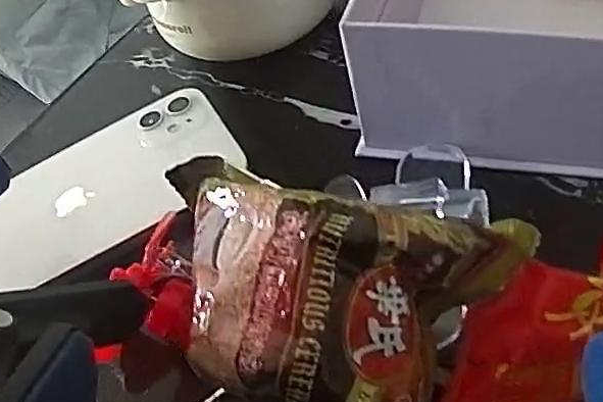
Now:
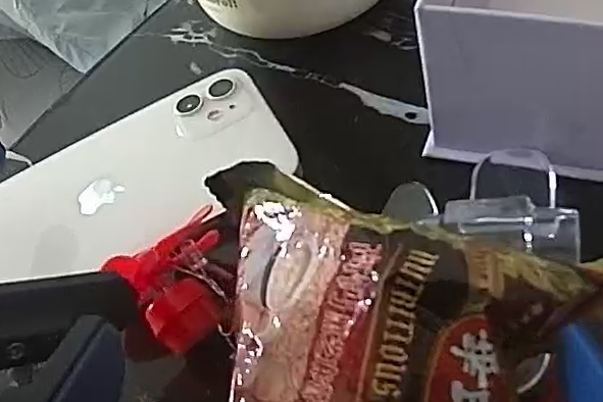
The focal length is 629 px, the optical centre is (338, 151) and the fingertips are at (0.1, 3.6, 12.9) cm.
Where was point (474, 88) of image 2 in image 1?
[397, 92]
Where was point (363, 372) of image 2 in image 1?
[295, 313]
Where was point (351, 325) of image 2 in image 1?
[284, 275]
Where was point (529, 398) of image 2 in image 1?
[448, 350]
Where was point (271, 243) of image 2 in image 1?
[221, 219]
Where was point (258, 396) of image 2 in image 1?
[211, 338]
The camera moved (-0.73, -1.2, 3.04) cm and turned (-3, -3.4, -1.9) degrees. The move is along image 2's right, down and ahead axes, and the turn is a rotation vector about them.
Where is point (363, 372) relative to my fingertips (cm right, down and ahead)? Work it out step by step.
Match in image 1: (295, 313)
Lens distortion: small
Corrected for the turn = (295, 313) rotated by (3, 3.4, 1.9) degrees = (328, 277)
Disparity in y = 277 - 372 = -95 px
Pixels from centre = 277 - 151 = 126 px
Depth = (focal length * move down - pixels from centre * move ahead) / disparity = (629 * (-1.2) - 126 * 3.04) / (-95) = (-754.8 - 383.04) / (-95) = -1137.84 / (-95) = 12.0 cm
Right of the camera: about 0.5 cm
Down from the camera: about 4.4 cm
From the fingertips = (right, down, depth) - fingertips = (0.5, 4.4, 12.0) - (0.1, 3.6, 12.9) = (0.4, 0.8, -0.9) cm
Is that point where the fingertips would close? yes
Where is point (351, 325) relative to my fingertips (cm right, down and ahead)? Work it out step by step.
Match in image 1: (284, 275)
Lens distortion: small
Corrected for the turn = (284, 275) rotated by (3, 3.4, 1.9) degrees = (318, 240)
Disparity in y = 240 - 325 = -85 px
Pixels from centre = 240 - 151 = 89 px
Depth = (focal length * move down - pixels from centre * move ahead) / disparity = (629 * (-1.2) - 89 * 3.04) / (-85) = (-754.8 - 270.56) / (-85) = -1025.36 / (-85) = 12.1 cm
Right of the camera = (x - centre x) * depth / focal length = (351 - 338) * 12.1 / 629 = 0.3 cm
Down from the camera = (y - centre y) * depth / focal length = (325 - 151) * 12.1 / 629 = 3.3 cm
From the fingertips = (right, down, depth) - fingertips = (0.3, 3.3, 12.1) - (0.1, 3.6, 12.9) = (0.2, -0.3, -0.8) cm
Is that point where the fingertips would close? yes
